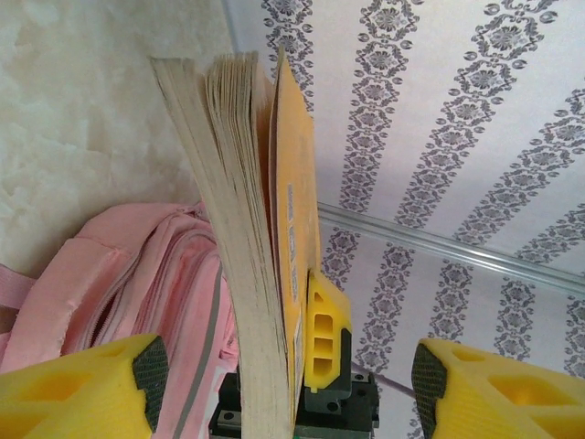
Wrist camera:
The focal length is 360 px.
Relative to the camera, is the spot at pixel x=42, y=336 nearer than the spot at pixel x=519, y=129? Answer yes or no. yes
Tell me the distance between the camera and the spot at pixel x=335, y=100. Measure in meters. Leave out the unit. 0.583
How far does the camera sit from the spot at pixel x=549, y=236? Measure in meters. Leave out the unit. 0.700
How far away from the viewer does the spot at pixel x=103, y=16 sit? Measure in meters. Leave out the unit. 0.289
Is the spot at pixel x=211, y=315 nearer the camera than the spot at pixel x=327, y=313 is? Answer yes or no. no
